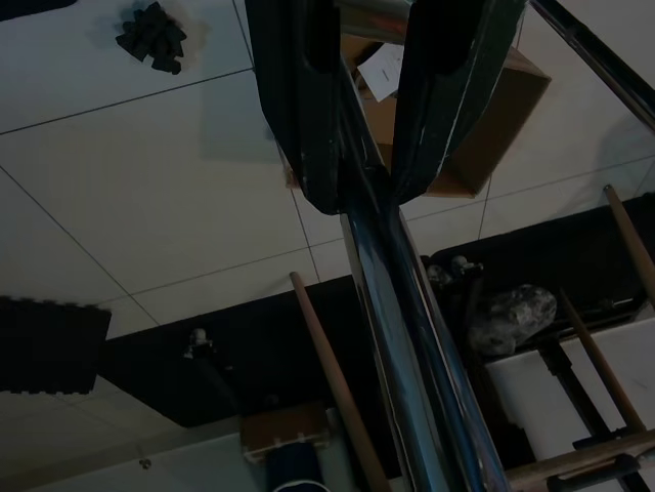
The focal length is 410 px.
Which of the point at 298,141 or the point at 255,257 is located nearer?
the point at 298,141

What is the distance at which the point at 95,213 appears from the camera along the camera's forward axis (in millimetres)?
846

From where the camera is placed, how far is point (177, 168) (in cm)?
81.1

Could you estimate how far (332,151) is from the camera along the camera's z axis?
0.082 metres

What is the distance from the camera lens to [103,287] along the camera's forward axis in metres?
1.006

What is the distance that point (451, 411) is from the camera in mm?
80

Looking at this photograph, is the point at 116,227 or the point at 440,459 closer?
the point at 440,459

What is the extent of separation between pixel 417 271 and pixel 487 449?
38 mm

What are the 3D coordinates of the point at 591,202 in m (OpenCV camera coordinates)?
(0.772, -0.136, 1.171)

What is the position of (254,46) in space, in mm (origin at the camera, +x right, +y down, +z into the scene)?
(-12, -34, 68)

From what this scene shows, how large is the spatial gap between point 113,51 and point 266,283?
0.665 meters

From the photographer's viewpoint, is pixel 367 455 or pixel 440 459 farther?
pixel 367 455

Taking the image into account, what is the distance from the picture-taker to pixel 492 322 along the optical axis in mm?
1418

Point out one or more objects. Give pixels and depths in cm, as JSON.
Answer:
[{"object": "broom pole", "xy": [409, 337], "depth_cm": 8.6}]

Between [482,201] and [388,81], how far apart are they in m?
0.501

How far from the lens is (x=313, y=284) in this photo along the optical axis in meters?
1.181

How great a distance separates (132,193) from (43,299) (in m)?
0.416

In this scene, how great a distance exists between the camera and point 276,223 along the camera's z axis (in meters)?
0.975
